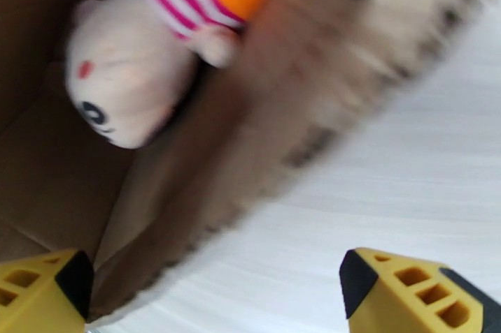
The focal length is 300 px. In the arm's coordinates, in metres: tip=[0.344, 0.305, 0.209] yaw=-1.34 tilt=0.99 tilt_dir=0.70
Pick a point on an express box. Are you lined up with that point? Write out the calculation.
Express box: at (25, 190)
Where the gripper would land if it went straight down: (340, 239)
Error right in the image ≈ -0.188 m
Error up in the image ≈ 0.035 m
Image right, in the arm's axes = (cos(yaw), sin(yaw)) = (cos(-1.34), sin(-1.34)) = (0.229, -0.973)
Image up, in the arm's axes = (-sin(yaw), cos(yaw)) = (0.973, 0.229)
Move = error right * image right + error up * image up = -0.188 * (0.229, -0.973) + 0.035 * (0.973, 0.229) = (-0.009, 0.191) m
New position = tip + move = (0.344, 0.305) + (-0.009, 0.191) = (0.335, 0.496) m
Length of the move = sqrt((-0.009)^2 + 0.191^2) = 0.191 m
Lined up (within 0.02 m)? 0.191 >= 0.02, so no
